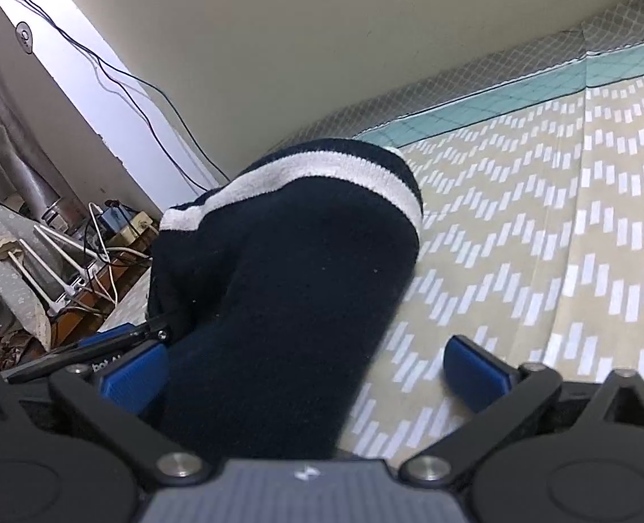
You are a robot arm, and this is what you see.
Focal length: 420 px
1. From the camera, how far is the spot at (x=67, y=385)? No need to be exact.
75 mm or so.
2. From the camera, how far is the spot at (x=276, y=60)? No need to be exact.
536 mm or so.
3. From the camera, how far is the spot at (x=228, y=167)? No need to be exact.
748 mm or so.
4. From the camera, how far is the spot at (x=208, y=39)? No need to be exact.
560 mm or so.
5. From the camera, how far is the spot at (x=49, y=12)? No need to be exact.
574 mm or so.
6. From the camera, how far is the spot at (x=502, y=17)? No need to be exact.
347 mm or so.
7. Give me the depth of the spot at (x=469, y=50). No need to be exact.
Around 393 mm.
